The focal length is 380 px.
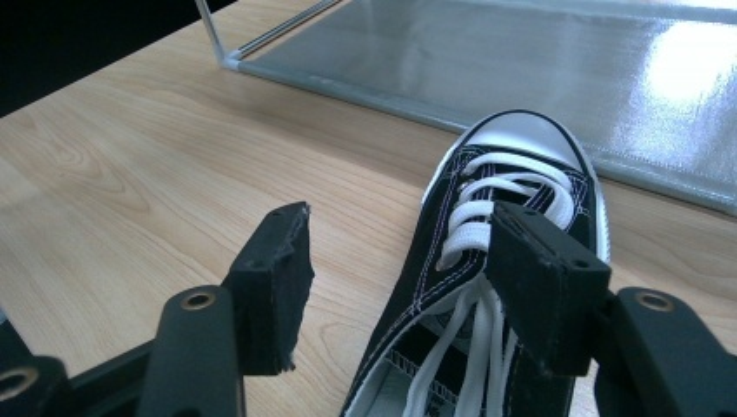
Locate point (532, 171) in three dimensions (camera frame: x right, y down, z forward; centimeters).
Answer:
(7.6, -1.7, 17.4)

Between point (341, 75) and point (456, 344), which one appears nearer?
point (456, 344)

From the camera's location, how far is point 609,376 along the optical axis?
64 millimetres

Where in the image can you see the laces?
(511,185)

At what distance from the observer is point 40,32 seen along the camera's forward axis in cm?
49.3

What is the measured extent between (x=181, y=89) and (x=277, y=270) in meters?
0.402

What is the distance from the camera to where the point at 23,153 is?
0.360 metres

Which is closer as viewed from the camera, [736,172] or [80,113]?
[736,172]

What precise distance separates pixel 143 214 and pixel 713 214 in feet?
1.184

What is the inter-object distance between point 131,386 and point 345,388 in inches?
5.01

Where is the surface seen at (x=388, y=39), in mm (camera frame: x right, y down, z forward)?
(22, -184, 409)

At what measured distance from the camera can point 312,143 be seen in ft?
0.997

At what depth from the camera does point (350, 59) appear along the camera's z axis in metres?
0.389

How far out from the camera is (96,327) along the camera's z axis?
214mm

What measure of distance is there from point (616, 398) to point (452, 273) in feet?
0.203

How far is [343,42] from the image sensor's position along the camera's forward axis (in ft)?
1.373

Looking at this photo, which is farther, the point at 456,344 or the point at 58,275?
the point at 58,275

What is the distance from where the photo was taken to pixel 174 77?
0.426m
